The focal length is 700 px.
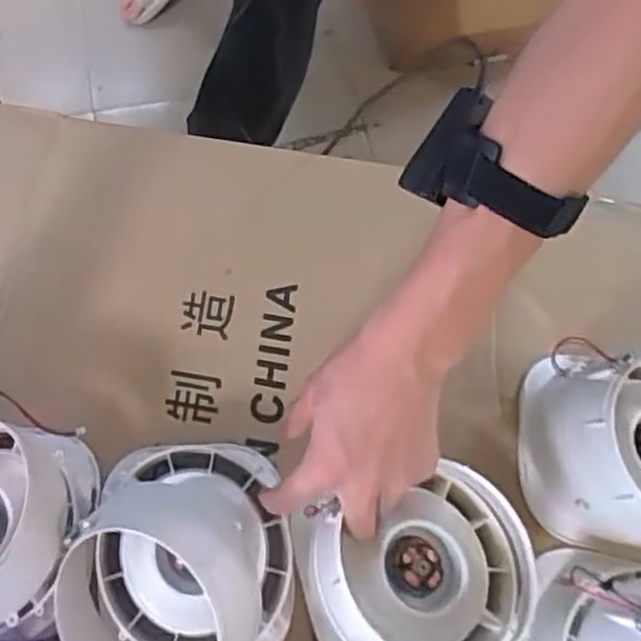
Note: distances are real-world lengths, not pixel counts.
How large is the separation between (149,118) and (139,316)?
0.727m

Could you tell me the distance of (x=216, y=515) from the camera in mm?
476

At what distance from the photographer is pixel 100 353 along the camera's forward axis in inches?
22.34

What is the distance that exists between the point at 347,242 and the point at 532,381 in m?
0.177

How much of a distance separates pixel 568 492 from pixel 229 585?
0.255m

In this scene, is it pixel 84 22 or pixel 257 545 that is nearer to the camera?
pixel 257 545

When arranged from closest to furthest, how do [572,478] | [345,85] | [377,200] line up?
[572,478], [377,200], [345,85]

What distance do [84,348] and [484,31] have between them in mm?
762

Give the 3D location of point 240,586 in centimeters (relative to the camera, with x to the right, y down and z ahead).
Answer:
(-5.3, 15.7, 46.1)

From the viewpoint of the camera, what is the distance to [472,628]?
0.515 meters

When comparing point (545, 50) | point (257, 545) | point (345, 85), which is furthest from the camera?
point (345, 85)

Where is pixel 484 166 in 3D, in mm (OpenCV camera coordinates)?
(82, -81, 372)

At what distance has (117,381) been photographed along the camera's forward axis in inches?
22.10

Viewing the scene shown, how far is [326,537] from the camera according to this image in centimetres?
47.8

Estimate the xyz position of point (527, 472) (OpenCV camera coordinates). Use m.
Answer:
(0.146, 0.105, 0.590)

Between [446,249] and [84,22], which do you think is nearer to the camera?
[446,249]

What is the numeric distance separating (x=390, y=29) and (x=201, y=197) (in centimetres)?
73.7

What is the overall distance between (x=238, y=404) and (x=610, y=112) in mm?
342

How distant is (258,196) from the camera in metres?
0.620

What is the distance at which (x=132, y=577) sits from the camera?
0.485m

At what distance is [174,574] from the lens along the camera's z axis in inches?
18.68

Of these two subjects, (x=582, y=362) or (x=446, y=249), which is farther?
(x=582, y=362)

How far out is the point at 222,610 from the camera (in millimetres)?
440
